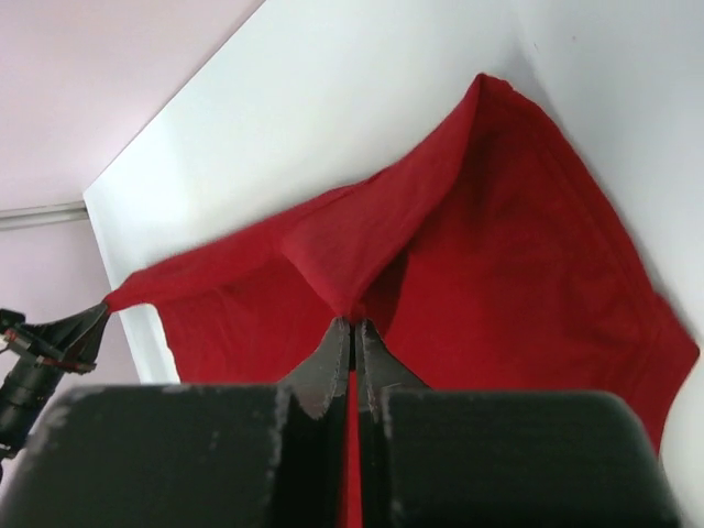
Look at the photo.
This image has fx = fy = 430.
In this photo, of the surface at (505, 139) and the surface at (246, 345), the one closer to the camera is the surface at (505, 139).
Seen from the camera, the surface at (285, 341) lies at a depth of forty-seven centimetres.
Seen from the camera, the surface at (191, 325) lies at a depth of sixty-one centimetres.
The surface at (573, 36) has a depth from the camera of twenty-three centimetres.
